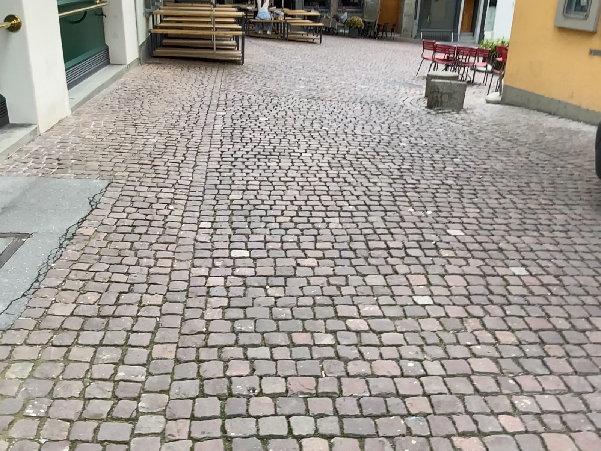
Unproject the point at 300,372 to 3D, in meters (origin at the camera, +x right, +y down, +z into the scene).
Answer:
(0.00, 0.60, 2.44)

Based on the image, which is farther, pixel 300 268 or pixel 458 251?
pixel 458 251

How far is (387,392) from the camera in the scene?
7.72ft

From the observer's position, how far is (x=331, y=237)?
376 centimetres

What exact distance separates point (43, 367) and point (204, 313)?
75cm

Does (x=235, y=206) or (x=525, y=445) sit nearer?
(x=525, y=445)

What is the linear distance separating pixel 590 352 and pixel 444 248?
3.74 ft

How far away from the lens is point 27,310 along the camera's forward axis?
271 cm

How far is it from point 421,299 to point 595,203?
7.74 ft

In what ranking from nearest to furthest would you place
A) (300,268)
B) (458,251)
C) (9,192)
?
(300,268) < (458,251) < (9,192)

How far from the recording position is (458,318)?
9.57 feet

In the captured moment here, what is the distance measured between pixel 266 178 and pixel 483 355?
2.54m

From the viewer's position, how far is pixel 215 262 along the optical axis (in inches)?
132

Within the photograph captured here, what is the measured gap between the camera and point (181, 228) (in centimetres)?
377

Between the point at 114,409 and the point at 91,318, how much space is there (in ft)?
2.14

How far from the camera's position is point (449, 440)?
2138mm

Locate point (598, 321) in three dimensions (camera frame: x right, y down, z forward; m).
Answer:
(1.50, 0.48, 3.04)

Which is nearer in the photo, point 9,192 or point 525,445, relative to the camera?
point 525,445

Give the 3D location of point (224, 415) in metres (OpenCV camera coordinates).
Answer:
(-0.28, 0.69, 2.18)

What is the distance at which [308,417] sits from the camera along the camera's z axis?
7.19 ft

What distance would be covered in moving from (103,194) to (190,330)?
1885 millimetres

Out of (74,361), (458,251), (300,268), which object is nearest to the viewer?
(74,361)

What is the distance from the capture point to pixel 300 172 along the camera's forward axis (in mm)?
4924
